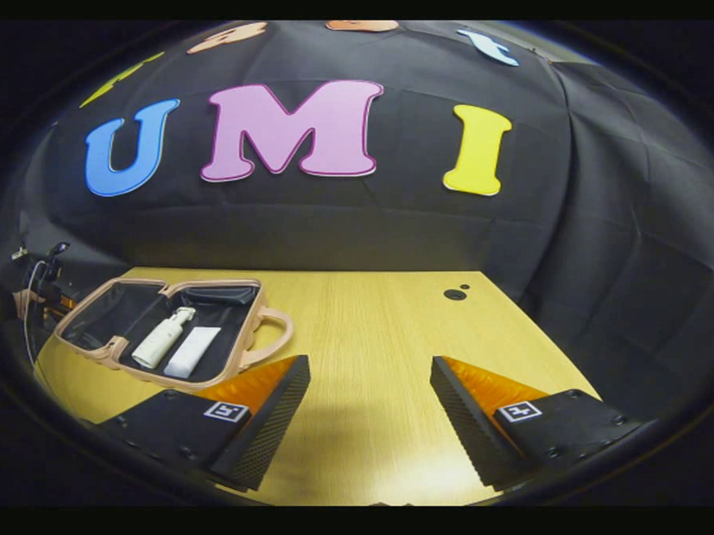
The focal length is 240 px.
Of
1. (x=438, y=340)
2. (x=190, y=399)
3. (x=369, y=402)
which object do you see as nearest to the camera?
(x=190, y=399)

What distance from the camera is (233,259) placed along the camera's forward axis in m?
0.572

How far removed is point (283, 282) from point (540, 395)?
0.556 metres

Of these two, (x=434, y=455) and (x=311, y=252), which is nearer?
(x=434, y=455)

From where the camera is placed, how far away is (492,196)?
505 mm

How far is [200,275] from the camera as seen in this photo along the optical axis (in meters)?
0.563

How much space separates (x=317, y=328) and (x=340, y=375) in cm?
12.5

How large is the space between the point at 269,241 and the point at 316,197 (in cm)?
16.9

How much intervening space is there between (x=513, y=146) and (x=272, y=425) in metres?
0.691

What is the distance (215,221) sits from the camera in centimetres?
49.4

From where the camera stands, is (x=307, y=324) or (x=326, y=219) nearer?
(x=307, y=324)

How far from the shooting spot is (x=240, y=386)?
3.72 inches

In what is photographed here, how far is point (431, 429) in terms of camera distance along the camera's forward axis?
219mm

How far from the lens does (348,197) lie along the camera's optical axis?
1.625 feet

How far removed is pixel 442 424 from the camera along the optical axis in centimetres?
22.4

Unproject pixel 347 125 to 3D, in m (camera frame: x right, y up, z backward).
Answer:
(-0.021, 0.320, -0.391)

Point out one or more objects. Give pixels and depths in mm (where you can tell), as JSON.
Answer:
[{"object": "white tube", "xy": [192, 352], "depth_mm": 292}, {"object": "white pump bottle", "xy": [161, 339]}, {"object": "cable", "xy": [26, 308]}, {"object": "wooden table", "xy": [372, 327], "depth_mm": 422}, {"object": "pink suitcase", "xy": [93, 344]}]

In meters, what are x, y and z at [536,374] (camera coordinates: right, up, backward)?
(0.317, -0.207, -0.284)
